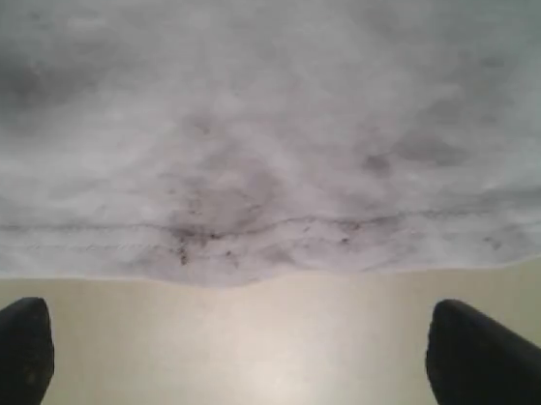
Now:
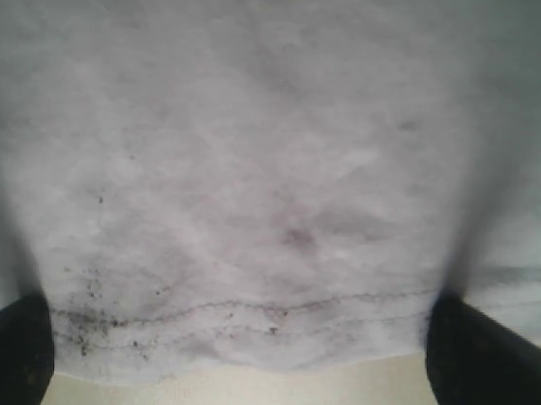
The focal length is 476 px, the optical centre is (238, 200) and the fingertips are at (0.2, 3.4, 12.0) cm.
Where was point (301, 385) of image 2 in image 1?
[363, 285]
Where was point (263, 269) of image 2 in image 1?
[342, 189]
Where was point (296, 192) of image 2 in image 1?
[379, 124]
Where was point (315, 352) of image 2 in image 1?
[379, 259]
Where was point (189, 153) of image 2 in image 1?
[285, 90]
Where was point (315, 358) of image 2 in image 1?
[379, 263]
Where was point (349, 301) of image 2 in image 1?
[414, 217]
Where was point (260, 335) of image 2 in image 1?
[332, 245]
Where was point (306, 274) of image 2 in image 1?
[379, 194]
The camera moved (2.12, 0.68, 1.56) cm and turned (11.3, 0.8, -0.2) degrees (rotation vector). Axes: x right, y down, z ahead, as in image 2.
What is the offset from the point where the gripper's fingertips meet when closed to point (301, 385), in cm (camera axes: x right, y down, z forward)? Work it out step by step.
In image 1: (363, 285)
Lens distortion: small
Without the rotation = (363, 285) rotated by (-11.3, -0.8, 0.2) degrees = (362, 387)
Shift in x = 362 - 301 = 61 px
Pixels from centre = 362 - 238 = 124 px
Depth = (focal length × move right - pixels from centre × move ahead) / shift = (476 × 2.12 - 124 × 1.56) / 61 = (1009.12 - 193.44) / 61 = 815.68 / 61 = 13.4 cm
Right of the camera = (x - centre x) × depth / focal length = (301 - 238) × 13.4 / 476 = 1.8 cm
Down from the camera = (y - centre y) × depth / focal length = (385 - 200) × 13.4 / 476 = 5.2 cm
Offset = (right, down, depth) - fingertips = (1.8, 5.2, 13.4) - (0.2, 3.4, 12.0) = (1.6, 1.8, 1.4) cm
Is that point where the fingertips would close? no
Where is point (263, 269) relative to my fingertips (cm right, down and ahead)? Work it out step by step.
In image 1: (342, 189)
Lens distortion: small
Without the rotation = (342, 189) rotated by (-11.3, -0.8, 0.2) degrees = (336, 284)
Shift in x = 336 - 263 = 73 px
Pixels from centre = 336 - 238 = 98 px
Depth = (focal length × move right - pixels from centre × move ahead) / shift = (476 × 2.12 - 98 × 1.56) / 73 = (1009.12 - 152.88) / 73 = 856.24 / 73 = 11.7 cm
Right of the camera = (x - centre x) × depth / focal length = (263 - 238) × 11.7 / 476 = 0.6 cm
Down from the camera = (y - centre y) × depth / focal length = (269 - 200) × 11.7 / 476 = 1.7 cm
Offset = (right, down, depth) - fingertips = (0.6, 1.7, 11.7) - (0.2, 3.4, 12.0) = (0.4, -1.7, -0.3) cm
Is that point where the fingertips would close? maybe
